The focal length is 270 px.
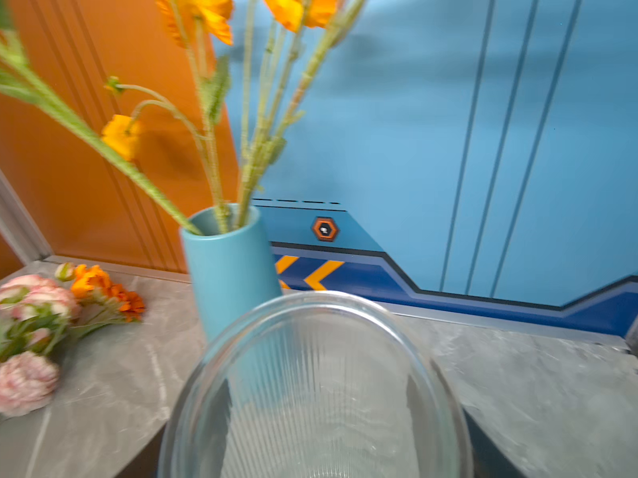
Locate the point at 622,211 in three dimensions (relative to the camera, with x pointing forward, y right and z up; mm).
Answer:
(310, 358, 30)

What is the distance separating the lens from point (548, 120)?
287 millimetres

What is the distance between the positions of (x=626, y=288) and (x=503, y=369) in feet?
0.652

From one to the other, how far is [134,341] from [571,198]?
627 mm

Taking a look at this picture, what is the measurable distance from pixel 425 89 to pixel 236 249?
0.885 feet

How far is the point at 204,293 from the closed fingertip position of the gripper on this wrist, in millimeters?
184

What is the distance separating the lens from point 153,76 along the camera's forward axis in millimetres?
387

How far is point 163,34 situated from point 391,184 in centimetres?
36.0

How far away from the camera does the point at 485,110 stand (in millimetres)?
299

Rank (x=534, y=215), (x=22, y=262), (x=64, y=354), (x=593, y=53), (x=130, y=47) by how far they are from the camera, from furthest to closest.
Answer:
1. (x=22, y=262)
2. (x=64, y=354)
3. (x=130, y=47)
4. (x=534, y=215)
5. (x=593, y=53)

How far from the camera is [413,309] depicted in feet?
1.422

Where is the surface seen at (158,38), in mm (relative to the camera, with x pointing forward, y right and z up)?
(358, -216, 255)

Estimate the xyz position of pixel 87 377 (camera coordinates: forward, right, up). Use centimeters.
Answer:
(37.8, -31.7, -17.8)

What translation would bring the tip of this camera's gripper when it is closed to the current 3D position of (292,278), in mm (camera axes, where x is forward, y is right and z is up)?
(415, -51, -21)

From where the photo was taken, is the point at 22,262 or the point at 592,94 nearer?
the point at 592,94

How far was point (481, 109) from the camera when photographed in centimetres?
30.0

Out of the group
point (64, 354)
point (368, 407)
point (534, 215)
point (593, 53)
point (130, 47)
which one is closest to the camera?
point (368, 407)

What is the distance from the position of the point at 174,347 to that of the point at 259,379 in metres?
0.400

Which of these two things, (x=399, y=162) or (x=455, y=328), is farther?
(x=455, y=328)

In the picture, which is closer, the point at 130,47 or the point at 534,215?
the point at 534,215

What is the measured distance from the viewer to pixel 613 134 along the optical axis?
10.94 inches

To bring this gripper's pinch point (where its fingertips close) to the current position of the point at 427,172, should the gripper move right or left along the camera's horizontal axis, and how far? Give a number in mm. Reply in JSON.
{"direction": "right", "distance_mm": 143}

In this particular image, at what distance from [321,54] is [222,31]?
0.173m

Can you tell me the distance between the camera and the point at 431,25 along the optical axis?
276 mm

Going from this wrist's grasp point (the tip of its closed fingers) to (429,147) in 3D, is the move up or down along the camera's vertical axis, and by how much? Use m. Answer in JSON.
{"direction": "up", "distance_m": 0.157}

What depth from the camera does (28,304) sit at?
0.423 m

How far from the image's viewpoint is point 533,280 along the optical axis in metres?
0.383
